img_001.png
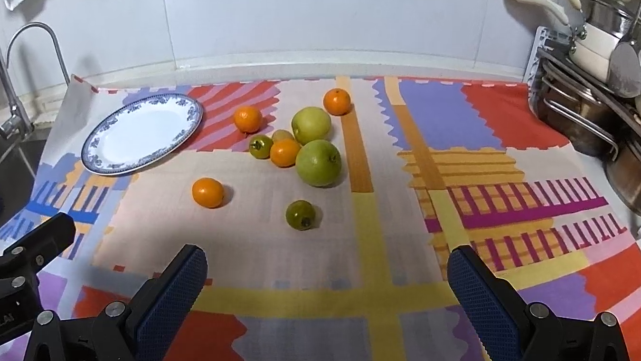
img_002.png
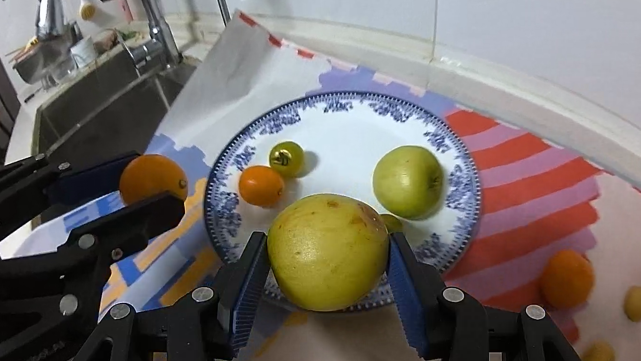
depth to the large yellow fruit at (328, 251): 9.8 centimetres
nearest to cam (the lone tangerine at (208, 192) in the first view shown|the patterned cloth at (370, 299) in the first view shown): The patterned cloth
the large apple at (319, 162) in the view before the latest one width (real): 4.9 centimetres
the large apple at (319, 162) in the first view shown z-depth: 29.4 centimetres
